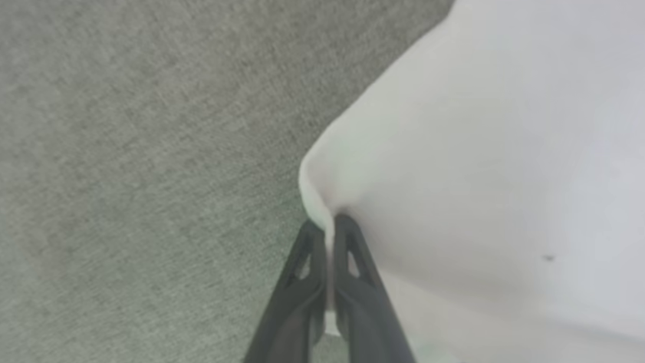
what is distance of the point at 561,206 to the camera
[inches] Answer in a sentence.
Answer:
From the viewpoint of this photo, the point at 561,206 is 4 in away.
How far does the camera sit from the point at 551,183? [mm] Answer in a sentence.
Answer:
Relative to the camera, the point at 551,183 sits at a depth of 94 mm.
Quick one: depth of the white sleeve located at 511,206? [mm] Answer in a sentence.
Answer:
The z-distance from the camera to the white sleeve located at 511,206 is 96 mm.
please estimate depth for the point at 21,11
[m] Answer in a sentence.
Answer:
The z-distance from the camera to the point at 21,11 is 0.10 m.
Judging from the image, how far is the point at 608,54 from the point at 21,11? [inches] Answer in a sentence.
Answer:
distance from the point at 608,54 to the point at 21,11 is roughly 6 in
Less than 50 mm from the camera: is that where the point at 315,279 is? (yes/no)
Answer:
No.
